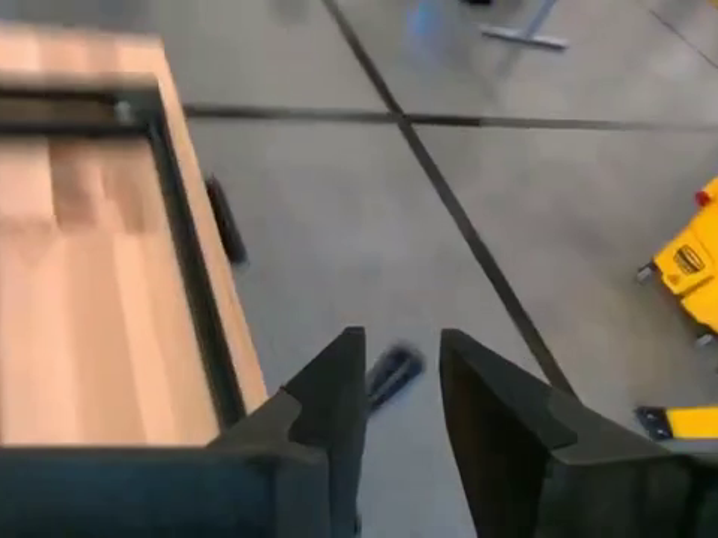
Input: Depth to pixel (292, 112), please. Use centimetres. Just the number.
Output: 182.5
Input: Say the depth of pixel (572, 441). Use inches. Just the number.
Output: 2.4
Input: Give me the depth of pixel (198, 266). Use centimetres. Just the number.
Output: 46.3
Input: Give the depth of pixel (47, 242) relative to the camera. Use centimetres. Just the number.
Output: 43.4
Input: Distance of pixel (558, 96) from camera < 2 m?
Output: no
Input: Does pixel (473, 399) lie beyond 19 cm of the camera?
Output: no
